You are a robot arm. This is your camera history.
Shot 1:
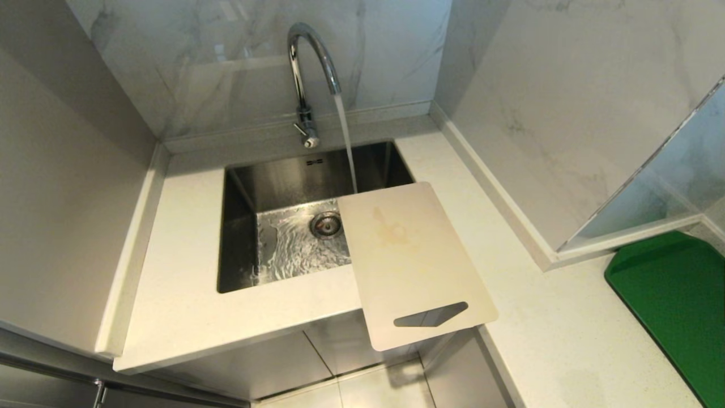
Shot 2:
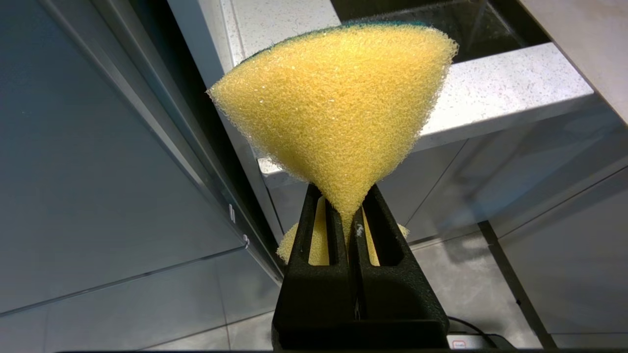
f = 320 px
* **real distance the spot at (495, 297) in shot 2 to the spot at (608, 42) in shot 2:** 90.7 cm.
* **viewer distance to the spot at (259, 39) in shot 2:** 42.3 cm.
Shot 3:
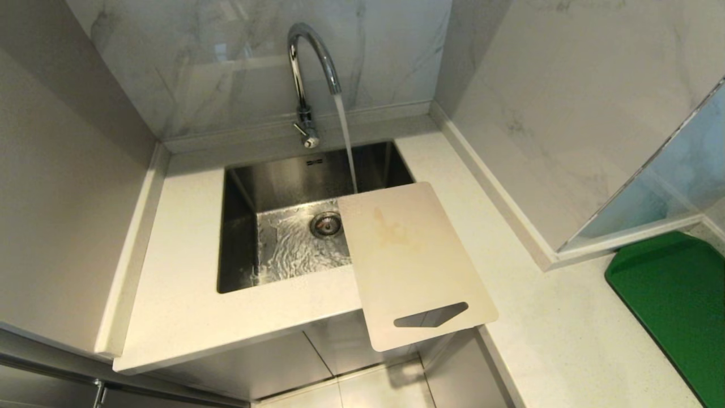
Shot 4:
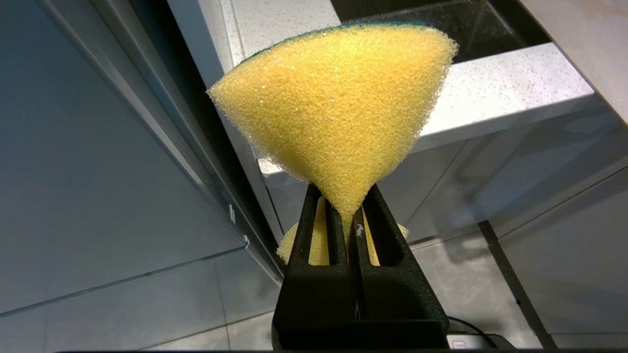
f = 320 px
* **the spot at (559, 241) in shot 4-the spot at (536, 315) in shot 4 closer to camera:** The spot at (559, 241) in shot 4.
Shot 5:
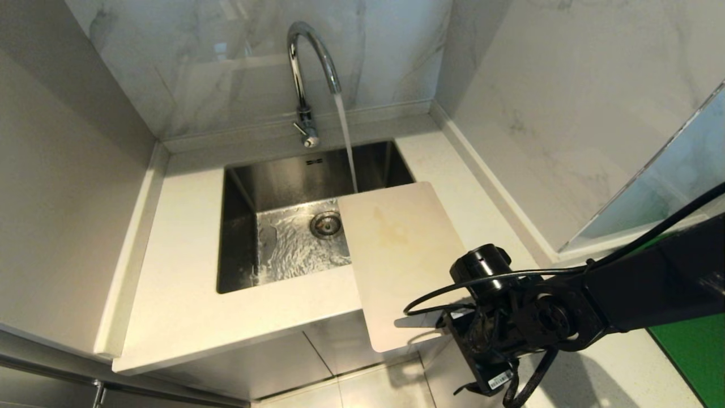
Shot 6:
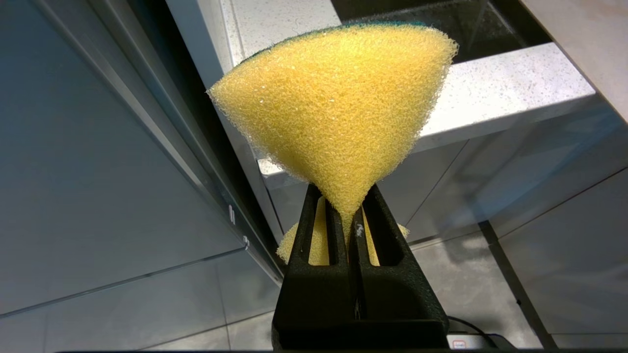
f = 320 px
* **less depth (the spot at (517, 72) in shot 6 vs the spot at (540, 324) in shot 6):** The spot at (517, 72) in shot 6.
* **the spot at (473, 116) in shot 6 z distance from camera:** 41.0 cm.
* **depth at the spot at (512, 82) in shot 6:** 43.5 cm.
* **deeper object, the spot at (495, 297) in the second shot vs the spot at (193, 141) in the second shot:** The spot at (495, 297) in the second shot.
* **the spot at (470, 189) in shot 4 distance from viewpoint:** 68.8 cm.
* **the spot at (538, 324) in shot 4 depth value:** 101.0 cm.
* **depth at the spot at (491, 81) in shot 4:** 43.7 cm.
